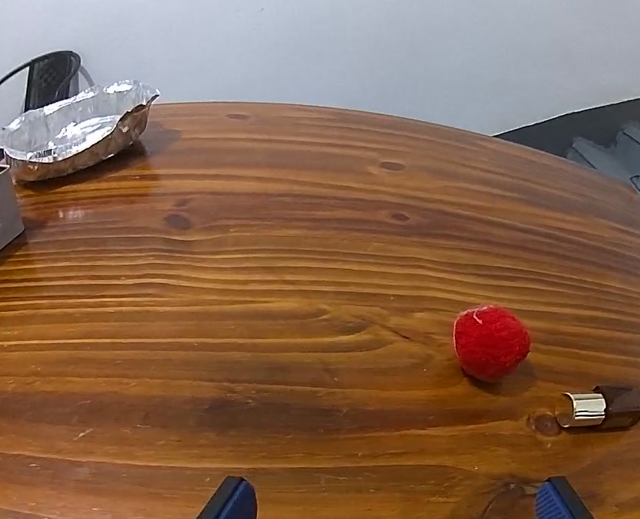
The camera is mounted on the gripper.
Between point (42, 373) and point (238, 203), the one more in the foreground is point (42, 373).
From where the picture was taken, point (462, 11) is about 56.6 inches away.
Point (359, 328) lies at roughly 9.2 inches from the camera.
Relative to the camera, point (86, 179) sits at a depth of 14.6 inches.
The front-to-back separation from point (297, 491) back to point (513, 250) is 7.0 inches.
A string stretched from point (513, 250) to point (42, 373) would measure 13.6 inches.
